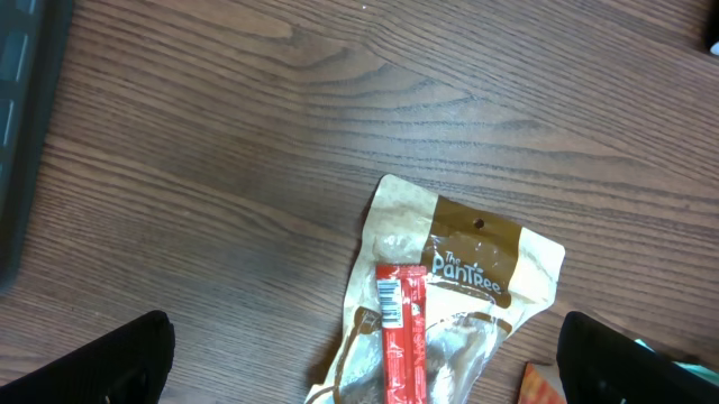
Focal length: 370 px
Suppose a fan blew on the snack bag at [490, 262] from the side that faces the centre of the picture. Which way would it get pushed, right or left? Right
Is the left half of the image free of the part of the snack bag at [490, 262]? Yes
